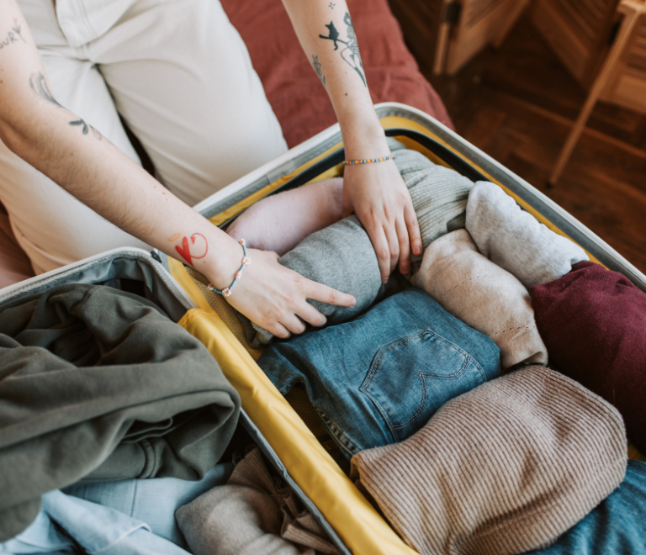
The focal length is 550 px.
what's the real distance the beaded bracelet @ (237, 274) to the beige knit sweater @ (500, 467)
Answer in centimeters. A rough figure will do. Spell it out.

Thirty-four centimetres

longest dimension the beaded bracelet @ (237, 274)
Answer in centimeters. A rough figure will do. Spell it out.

Seven centimetres

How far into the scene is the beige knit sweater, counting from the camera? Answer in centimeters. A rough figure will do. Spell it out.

Fifty-one centimetres

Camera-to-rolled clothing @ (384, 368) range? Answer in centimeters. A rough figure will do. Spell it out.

Sixty centimetres

